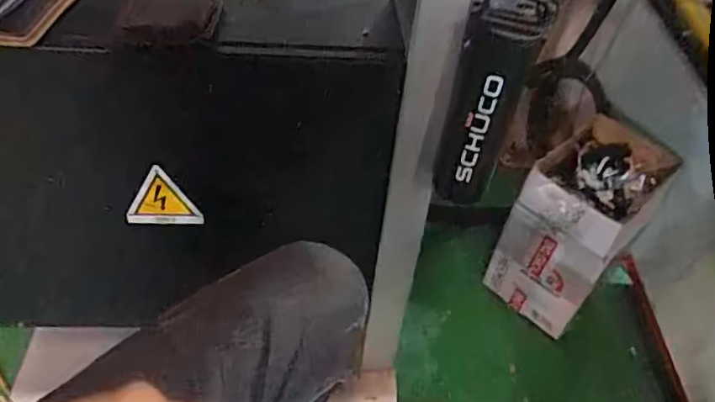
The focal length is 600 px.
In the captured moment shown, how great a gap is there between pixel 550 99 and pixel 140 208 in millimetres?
1226

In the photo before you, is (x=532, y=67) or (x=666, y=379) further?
(x=532, y=67)

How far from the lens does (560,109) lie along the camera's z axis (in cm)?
169.8

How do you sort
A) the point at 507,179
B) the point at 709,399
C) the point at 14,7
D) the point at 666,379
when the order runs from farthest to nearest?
1. the point at 507,179
2. the point at 666,379
3. the point at 709,399
4. the point at 14,7

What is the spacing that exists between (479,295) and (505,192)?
461mm

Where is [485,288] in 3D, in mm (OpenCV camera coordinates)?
(310, 211, 1440)

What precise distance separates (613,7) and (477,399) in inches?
38.08

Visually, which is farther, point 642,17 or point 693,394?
point 642,17

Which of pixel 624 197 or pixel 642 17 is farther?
pixel 642 17

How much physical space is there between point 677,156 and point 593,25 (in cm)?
45.1

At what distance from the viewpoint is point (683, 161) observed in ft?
3.918

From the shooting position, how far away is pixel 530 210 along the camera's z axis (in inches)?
47.32

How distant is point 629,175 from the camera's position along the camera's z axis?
1.220 meters

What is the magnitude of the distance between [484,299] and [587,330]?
0.786 feet

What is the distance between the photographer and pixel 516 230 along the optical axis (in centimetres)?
125.2

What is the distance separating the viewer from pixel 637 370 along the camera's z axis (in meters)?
1.300

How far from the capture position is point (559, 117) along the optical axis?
1.714 meters

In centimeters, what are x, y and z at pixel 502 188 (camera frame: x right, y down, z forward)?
(44.4, -3.7, 182.1)

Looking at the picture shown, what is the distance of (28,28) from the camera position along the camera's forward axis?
25.07 inches

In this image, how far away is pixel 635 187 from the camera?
1.208 m

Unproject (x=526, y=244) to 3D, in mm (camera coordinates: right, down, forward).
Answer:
(359, 92, 1265)

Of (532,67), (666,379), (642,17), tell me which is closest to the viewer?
(666,379)

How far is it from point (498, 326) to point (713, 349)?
0.434 metres
